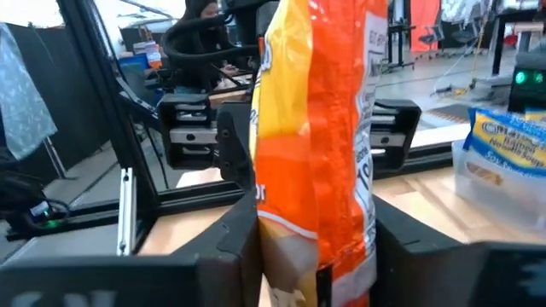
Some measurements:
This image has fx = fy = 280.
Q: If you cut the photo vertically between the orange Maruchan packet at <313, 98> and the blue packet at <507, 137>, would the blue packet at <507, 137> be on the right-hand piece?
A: yes
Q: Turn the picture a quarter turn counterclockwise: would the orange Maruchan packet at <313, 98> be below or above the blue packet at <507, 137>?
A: below
